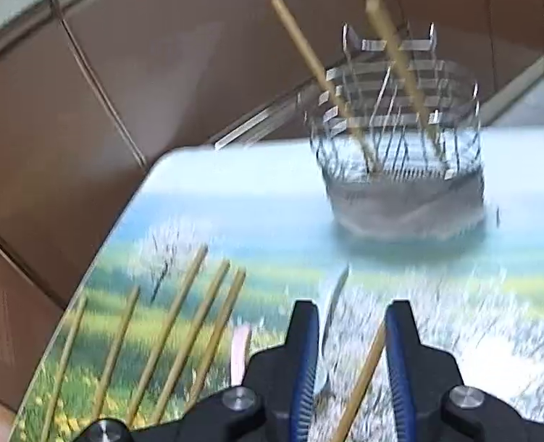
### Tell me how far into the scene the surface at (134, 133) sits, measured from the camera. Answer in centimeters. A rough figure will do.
63 centimeters from the camera.

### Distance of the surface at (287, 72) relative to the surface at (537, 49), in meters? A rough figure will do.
Approximately 0.87 meters.

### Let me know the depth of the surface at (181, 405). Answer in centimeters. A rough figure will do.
Somewhere near 37 centimeters.

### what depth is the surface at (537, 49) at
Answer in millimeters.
Somewhere near 1076 millimeters.

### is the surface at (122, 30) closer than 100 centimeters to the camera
Yep.

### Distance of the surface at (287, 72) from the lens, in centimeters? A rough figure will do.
I'd estimate 71 centimeters.

